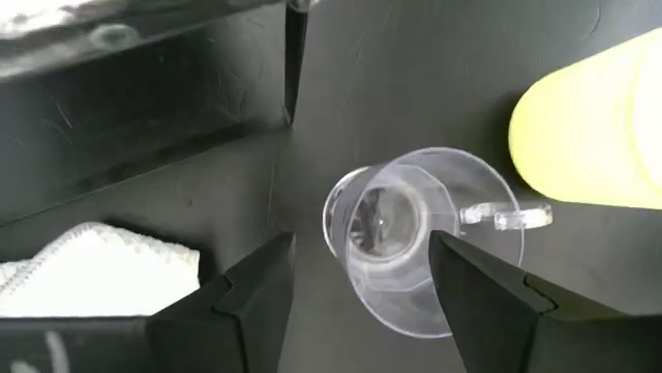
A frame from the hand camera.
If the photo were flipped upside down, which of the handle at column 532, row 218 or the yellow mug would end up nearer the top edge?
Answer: the handle
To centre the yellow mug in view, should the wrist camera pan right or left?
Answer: right
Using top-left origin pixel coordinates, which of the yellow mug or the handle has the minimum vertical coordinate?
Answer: the yellow mug
